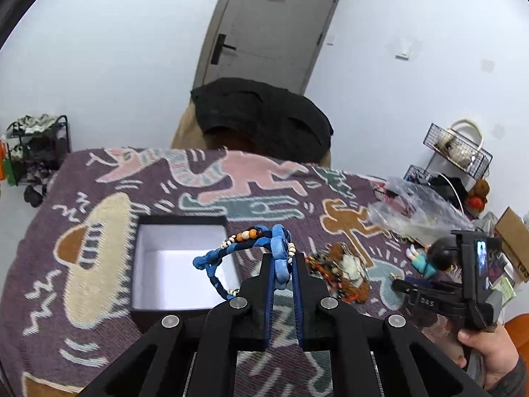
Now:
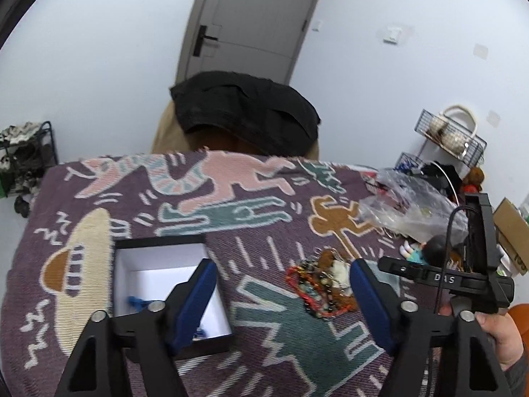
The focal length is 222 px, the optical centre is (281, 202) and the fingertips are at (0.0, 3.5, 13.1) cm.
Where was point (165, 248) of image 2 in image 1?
[187, 227]
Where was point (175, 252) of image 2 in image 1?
[197, 232]
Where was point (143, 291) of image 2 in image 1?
[160, 271]
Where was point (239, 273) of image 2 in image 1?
[254, 260]
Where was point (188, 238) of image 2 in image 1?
[210, 220]
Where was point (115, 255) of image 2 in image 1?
[138, 230]
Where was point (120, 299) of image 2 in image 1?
[138, 276]
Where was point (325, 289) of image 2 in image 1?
[335, 278]
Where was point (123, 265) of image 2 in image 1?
[142, 243]
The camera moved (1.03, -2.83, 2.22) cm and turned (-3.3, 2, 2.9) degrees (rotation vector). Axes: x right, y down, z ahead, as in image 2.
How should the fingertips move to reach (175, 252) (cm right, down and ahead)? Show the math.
Match in image 1: (197, 232)
Lens distortion: too large to triangulate
Estimated depth ≈ 22.4 cm
Right of the camera ≈ -11.9 cm
Down from the camera ≈ 5.5 cm
Offset = (right, down, depth) - fingertips = (-11.9, 5.5, 22.4) - (0.0, 3.5, 13.1) = (-11.9, 2.0, 9.3) cm
Would closing now pinch that exact spot? no
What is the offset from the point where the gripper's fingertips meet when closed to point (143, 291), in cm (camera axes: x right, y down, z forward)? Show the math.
Match in image 1: (160, 271)
Lens distortion: too large to triangulate
Estimated depth ≈ 20.2 cm
Right of the camera ≈ -15.8 cm
Down from the camera ≈ 10.2 cm
Offset = (right, down, depth) - fingertips = (-15.8, 10.2, 20.2) - (0.0, 3.5, 13.1) = (-15.8, 6.7, 7.1) cm
Would closing now pinch that exact spot? no
